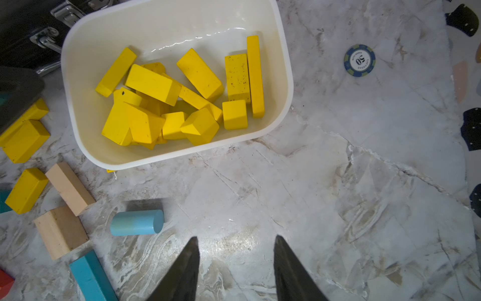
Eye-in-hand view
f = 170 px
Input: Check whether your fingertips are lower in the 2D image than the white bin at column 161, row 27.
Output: yep
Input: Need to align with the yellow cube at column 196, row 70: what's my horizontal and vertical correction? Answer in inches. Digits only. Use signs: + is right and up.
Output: -2.1, 3.0
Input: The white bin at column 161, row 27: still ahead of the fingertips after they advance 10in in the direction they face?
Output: nope
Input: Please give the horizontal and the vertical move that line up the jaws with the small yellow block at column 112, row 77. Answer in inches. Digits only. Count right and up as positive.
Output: -6.2, 2.7
